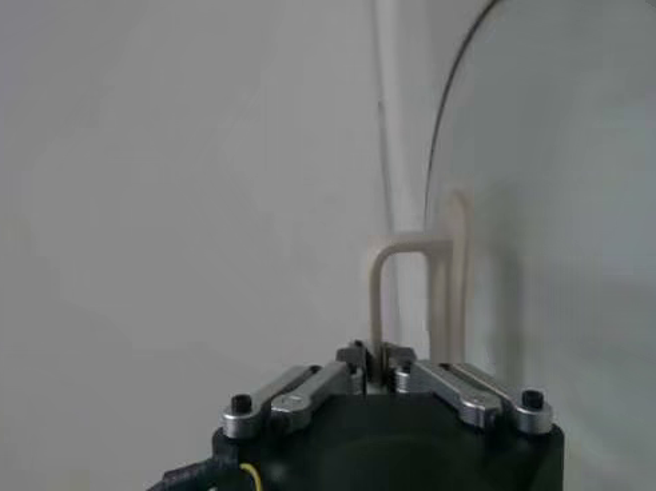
depth of the spot at 26,87 Approximately 52.2 centimetres
In this image, which is closer: the spot at 561,35 or the spot at 283,126? The spot at 561,35
How far away does the spot at 179,279 sit from the point where this was shot? Approximately 53.9 centimetres
Distance between the spot at 179,279 and the spot at 26,87 please Approximately 28.1 centimetres
Would you say the spot at 470,183 or the spot at 613,112 is farther from the camera? The spot at 470,183
How far away does the spot at 254,160 sit from the point where this was shot? Approximately 53.4 centimetres
